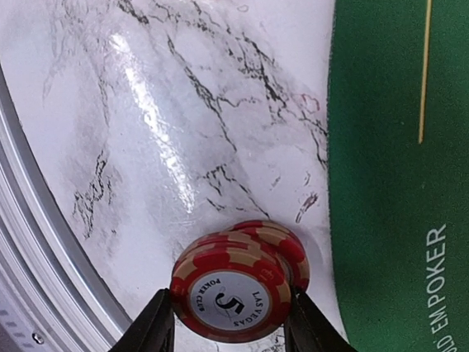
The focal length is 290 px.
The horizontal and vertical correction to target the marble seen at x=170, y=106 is 2.1 cm left and 6.1 cm up.
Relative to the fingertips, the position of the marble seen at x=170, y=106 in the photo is higher.
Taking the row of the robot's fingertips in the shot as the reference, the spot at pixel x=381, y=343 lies below it.
